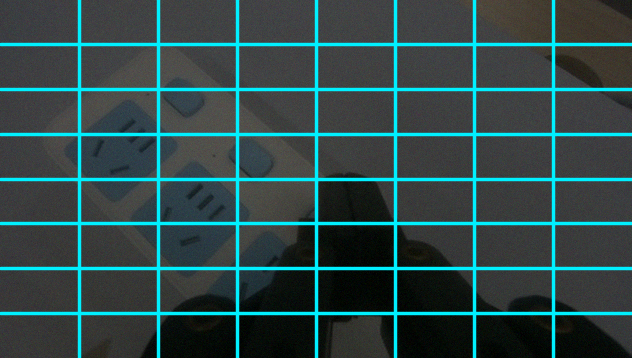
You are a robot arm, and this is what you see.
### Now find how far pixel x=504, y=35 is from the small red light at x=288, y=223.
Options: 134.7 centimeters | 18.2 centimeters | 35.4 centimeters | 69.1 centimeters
18.2 centimeters

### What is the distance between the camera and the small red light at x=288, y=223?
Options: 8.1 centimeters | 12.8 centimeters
12.8 centimeters

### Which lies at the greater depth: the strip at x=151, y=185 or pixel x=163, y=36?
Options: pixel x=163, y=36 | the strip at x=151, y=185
pixel x=163, y=36

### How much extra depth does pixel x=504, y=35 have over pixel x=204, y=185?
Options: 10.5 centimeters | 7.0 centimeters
7.0 centimeters

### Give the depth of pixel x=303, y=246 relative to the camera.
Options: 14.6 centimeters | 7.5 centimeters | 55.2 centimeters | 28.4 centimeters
7.5 centimeters

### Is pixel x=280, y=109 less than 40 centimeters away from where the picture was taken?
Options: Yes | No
Yes

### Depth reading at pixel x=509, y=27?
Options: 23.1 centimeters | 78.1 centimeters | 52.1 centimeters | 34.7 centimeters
23.1 centimeters

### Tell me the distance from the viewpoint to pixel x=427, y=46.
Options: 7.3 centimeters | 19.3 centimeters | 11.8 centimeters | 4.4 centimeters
19.3 centimeters

